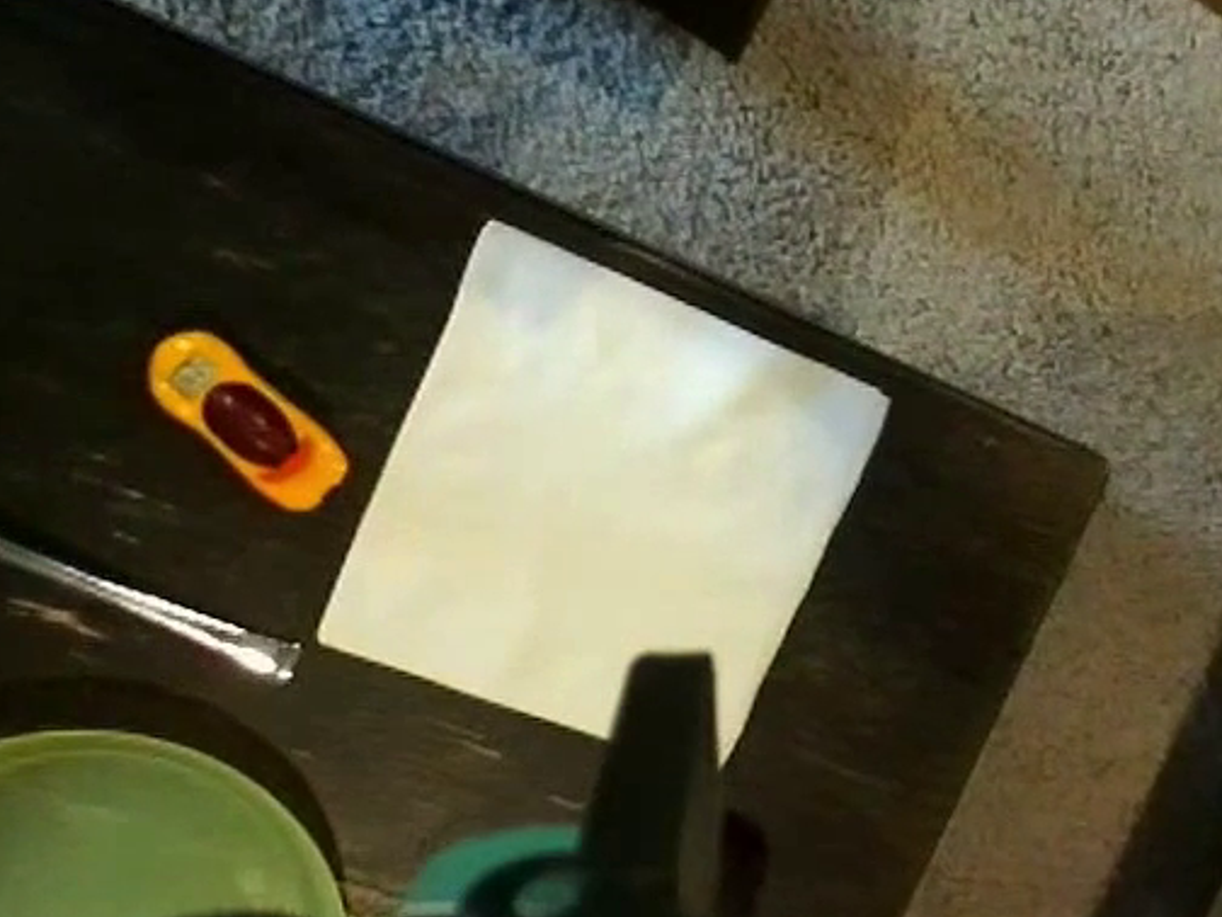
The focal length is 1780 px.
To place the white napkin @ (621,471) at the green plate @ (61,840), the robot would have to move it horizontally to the left in the image.
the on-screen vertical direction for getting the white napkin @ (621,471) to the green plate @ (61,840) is down
